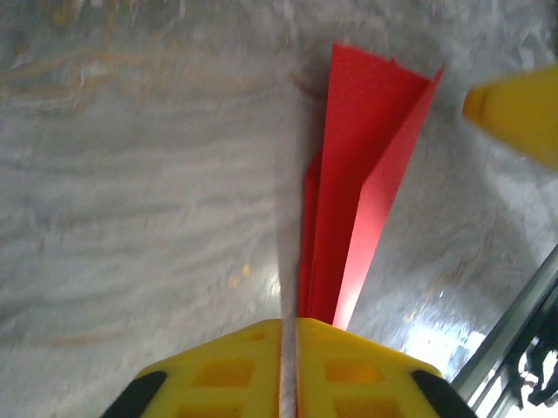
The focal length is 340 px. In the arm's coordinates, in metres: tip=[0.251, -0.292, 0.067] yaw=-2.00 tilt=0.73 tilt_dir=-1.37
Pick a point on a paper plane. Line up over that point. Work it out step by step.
Paper plane: at (367, 165)
Where the gripper would land: (209, 293)
Offset right in the picture ≈ 0.069 m
Offset up in the picture ≈ 0.053 m
Picture right, in the arm's axes = (cos(yaw), sin(yaw)) = (cos(-2.00), sin(-2.00)) = (-0.416, -0.909)
Picture up, in the arm's axes = (-sin(yaw), cos(yaw)) = (0.909, -0.416)
Move = offset right × picture right + offset up × picture up = 0.069 × (-0.416, -0.909) + 0.053 × (0.909, -0.416) = (0.019, -0.085) m
New position = tip + move = (0.251, -0.292) + (0.019, -0.085) = (0.270, -0.377) m
Length of the move = √(0.019² + (-0.085)²) = 0.087 m
Lined up to begin with (within 0.02 m)? 0.087 ≥ 0.02, so no
